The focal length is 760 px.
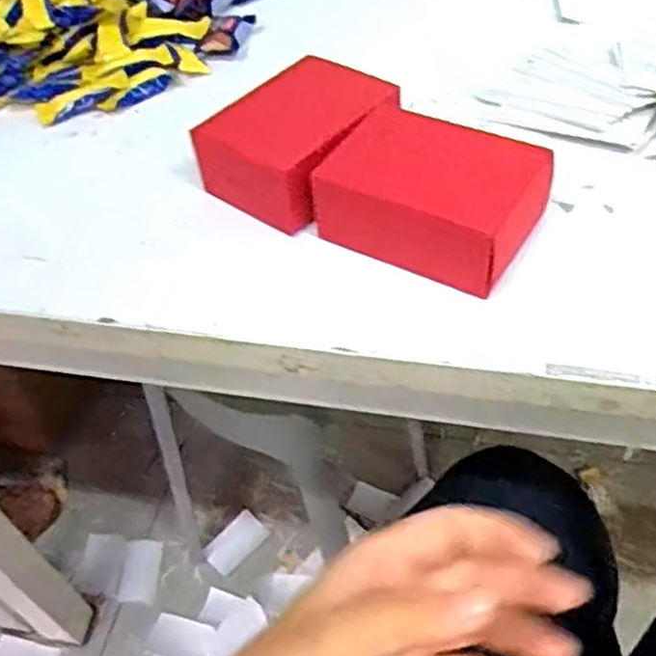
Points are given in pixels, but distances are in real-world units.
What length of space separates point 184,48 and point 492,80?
0.236 metres

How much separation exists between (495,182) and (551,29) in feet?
0.771

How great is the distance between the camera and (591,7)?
58.5 cm

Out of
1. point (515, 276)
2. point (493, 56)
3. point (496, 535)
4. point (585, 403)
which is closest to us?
point (496, 535)

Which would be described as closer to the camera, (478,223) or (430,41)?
(478,223)

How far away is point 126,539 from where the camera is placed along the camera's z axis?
110.8 cm

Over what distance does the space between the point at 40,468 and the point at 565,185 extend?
0.910 meters

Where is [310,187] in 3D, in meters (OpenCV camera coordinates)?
(-0.010, -0.077, 0.416)

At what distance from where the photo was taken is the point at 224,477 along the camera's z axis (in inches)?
43.47

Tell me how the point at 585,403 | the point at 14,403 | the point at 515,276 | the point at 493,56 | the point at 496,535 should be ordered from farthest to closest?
1. the point at 14,403
2. the point at 493,56
3. the point at 515,276
4. the point at 585,403
5. the point at 496,535

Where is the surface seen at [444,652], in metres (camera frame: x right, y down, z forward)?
(0.045, 0.125, 0.295)

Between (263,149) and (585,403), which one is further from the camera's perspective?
(263,149)

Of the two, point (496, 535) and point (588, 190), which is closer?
point (496, 535)

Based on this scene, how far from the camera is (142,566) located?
1.084m

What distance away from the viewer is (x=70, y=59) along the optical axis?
573mm

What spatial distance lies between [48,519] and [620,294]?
3.312 feet

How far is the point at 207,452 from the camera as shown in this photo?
3.526 feet

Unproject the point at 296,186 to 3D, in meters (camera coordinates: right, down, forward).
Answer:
(-0.017, -0.078, 0.416)

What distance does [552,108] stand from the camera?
48.6 centimetres

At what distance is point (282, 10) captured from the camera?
620 mm

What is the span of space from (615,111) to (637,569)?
776 mm

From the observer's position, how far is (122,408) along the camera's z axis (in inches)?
44.76

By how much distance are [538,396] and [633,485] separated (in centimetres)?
79.7
